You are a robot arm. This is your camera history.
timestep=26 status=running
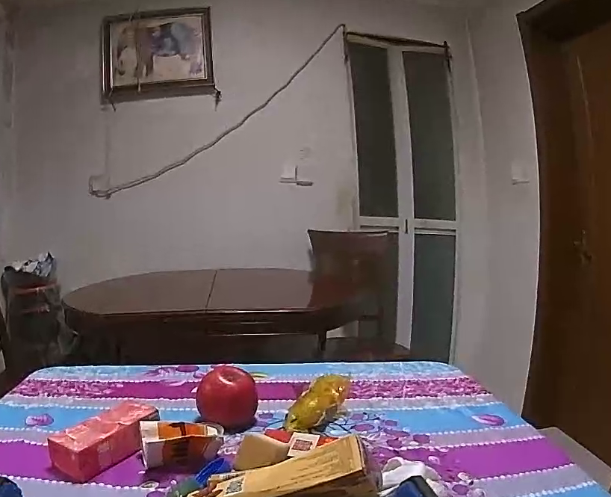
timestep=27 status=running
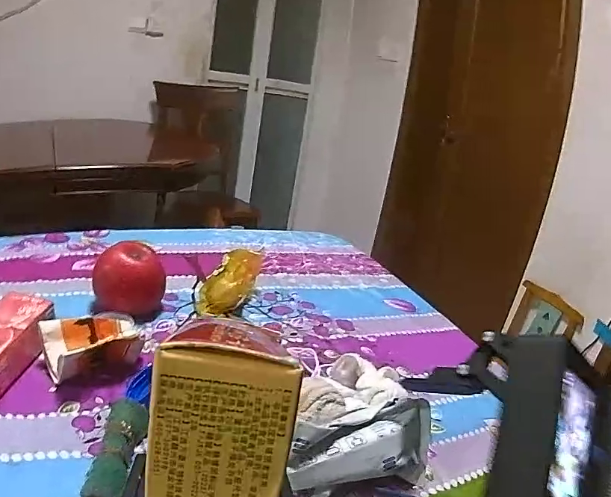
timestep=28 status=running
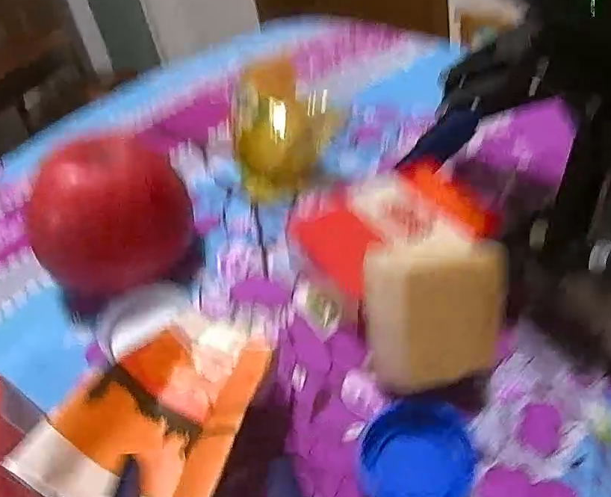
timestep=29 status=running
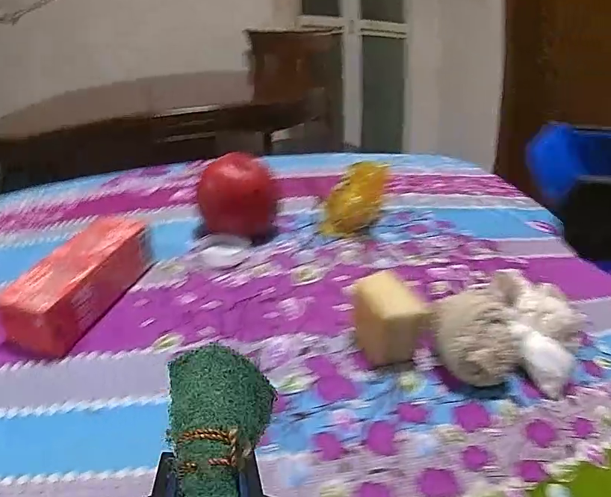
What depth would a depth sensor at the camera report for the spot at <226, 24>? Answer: 6.5 ft
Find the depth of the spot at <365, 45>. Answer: 7.5 ft
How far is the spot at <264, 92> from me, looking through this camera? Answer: 4.2 ft
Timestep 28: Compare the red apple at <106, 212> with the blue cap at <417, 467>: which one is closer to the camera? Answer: the blue cap
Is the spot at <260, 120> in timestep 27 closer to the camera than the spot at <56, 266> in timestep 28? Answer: no
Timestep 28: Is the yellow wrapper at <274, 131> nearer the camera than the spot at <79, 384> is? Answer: no
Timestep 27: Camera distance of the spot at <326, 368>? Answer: 1.4 ft
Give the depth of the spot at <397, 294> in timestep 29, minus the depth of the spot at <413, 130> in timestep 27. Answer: -6.2 ft
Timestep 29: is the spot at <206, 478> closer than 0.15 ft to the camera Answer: no
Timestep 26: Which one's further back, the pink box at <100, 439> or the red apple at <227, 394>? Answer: the red apple
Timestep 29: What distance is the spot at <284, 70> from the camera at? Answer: 6.6 ft
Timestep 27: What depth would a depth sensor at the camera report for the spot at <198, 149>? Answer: 4.7 ft
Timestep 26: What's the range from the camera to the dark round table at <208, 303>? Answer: 4.5 ft
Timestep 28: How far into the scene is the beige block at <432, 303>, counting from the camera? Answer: 0.4 ft
